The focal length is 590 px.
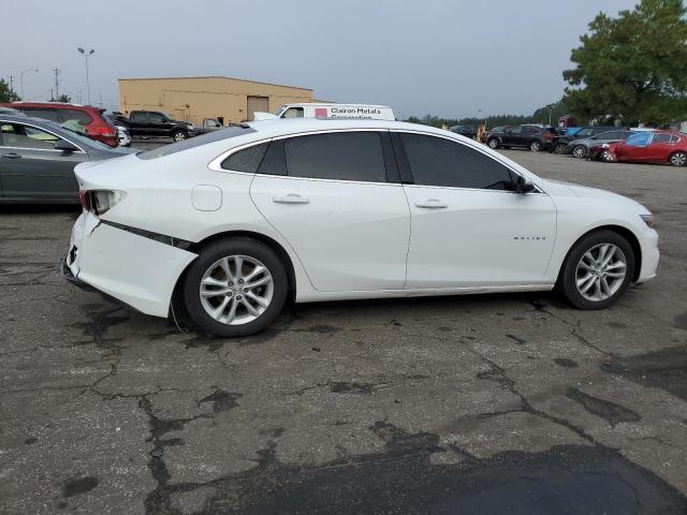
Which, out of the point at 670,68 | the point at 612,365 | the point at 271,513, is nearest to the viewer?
the point at 271,513

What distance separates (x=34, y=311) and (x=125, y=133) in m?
17.2

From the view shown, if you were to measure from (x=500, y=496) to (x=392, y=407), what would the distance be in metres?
0.89

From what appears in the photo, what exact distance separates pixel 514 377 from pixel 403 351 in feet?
2.57

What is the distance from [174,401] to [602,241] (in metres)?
3.75

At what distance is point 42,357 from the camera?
12.8 feet

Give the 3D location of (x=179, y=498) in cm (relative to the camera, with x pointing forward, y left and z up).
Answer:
(255, 71, -104)

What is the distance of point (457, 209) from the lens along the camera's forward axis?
4.59m

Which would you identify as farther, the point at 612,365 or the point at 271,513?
the point at 612,365

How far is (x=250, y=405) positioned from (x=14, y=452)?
1.19 meters

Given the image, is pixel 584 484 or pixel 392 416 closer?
pixel 584 484

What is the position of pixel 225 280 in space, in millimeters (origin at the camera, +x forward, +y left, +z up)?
(4195, 835, -164)

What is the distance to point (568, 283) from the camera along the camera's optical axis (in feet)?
16.6

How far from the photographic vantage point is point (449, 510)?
100.0 inches

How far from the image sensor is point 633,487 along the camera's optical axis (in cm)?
273

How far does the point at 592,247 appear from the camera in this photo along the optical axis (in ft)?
16.6

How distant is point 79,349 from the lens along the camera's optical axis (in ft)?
13.3

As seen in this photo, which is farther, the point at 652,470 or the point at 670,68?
the point at 670,68

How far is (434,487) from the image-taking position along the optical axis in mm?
2684

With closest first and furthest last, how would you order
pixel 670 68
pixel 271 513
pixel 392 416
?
pixel 271 513 < pixel 392 416 < pixel 670 68

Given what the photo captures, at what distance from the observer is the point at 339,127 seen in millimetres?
4551

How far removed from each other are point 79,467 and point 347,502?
4.13 ft

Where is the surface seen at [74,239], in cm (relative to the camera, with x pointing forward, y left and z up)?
(442, 201, 13)
